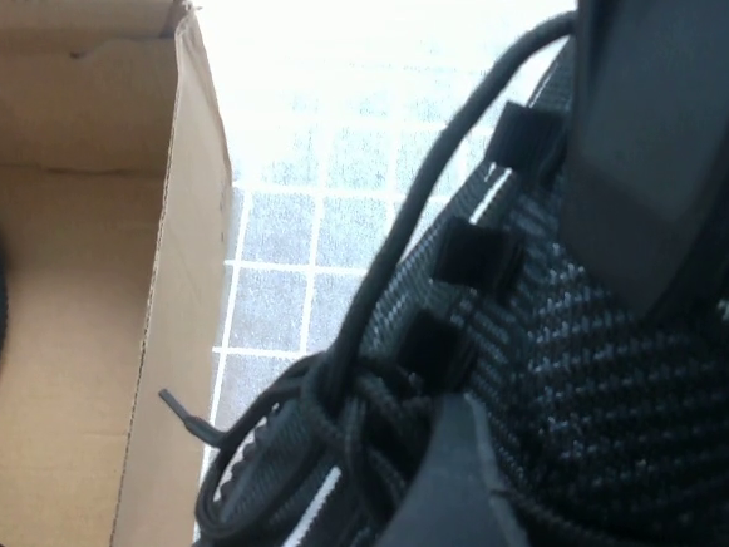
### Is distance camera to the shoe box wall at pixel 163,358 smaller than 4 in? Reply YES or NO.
NO

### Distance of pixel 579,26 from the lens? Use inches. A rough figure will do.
I'd say 4 in.

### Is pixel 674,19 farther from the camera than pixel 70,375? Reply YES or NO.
NO

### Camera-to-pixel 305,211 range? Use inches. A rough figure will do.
Pixel 305,211 sits about 16 in away.

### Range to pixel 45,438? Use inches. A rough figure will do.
Approximately 14 in.

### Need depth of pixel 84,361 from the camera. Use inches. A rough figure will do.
The depth is 14 in.

